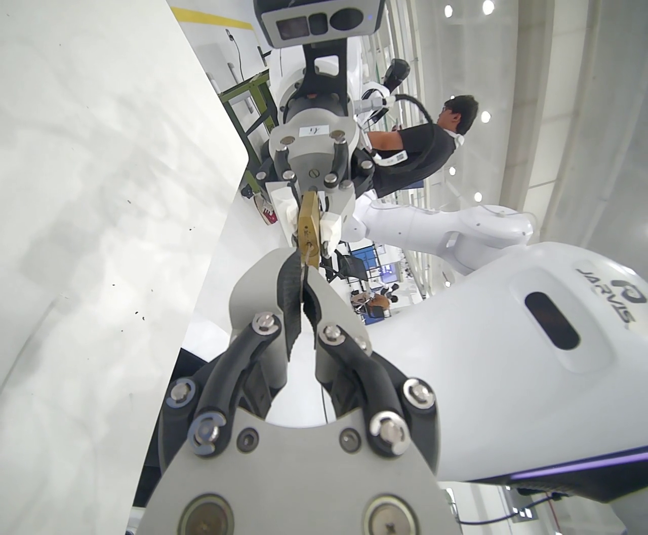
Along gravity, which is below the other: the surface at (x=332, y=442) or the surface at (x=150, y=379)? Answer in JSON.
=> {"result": "surface at (x=150, y=379)"}
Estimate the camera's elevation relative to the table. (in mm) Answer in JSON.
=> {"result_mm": 238}
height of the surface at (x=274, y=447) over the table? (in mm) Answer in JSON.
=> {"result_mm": 205}
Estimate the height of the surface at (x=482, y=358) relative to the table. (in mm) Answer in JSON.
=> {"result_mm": 326}
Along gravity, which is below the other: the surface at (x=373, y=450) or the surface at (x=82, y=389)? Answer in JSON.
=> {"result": "surface at (x=82, y=389)"}
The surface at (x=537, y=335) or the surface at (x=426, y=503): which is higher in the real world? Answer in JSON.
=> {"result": "surface at (x=537, y=335)"}
